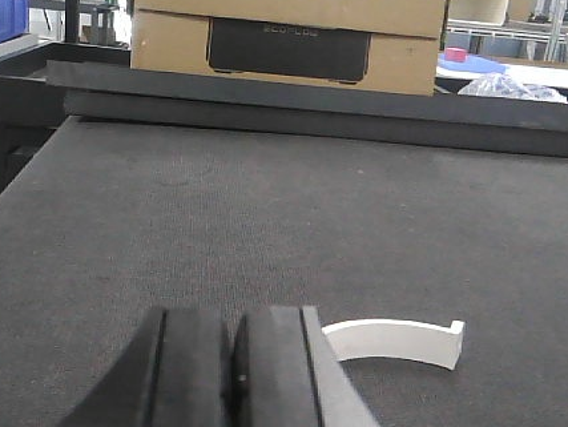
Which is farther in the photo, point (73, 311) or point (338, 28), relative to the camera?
point (338, 28)

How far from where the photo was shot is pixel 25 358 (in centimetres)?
39.1

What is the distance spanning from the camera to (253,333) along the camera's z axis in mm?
102

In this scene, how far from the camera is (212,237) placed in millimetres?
592

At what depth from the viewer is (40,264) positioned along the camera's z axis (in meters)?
0.504

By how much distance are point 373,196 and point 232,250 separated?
0.787 feet

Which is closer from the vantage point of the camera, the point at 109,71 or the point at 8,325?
the point at 8,325

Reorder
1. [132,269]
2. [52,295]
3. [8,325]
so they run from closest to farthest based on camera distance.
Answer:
[8,325], [52,295], [132,269]

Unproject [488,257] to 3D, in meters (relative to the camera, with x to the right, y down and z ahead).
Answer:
(0.186, 0.039, 0.632)

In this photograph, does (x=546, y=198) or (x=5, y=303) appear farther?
(x=546, y=198)

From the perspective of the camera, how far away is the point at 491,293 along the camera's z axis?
562 millimetres

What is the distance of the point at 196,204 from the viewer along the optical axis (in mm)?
668

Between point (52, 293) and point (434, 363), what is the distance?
0.266 meters

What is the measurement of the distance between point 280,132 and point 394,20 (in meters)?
0.232

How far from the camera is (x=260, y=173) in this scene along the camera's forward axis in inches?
30.85

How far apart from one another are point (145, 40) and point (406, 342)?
0.636 metres

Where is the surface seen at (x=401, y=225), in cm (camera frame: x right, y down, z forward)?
(11.7, 1.1, 68.0)

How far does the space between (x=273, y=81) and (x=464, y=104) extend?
285mm

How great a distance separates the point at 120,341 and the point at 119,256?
124 millimetres

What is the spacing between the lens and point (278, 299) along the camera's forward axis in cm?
50.2

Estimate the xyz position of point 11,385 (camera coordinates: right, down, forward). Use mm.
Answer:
(-154, 97, 368)

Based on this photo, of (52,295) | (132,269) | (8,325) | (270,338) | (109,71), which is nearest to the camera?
(270,338)

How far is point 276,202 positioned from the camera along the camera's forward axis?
695 mm
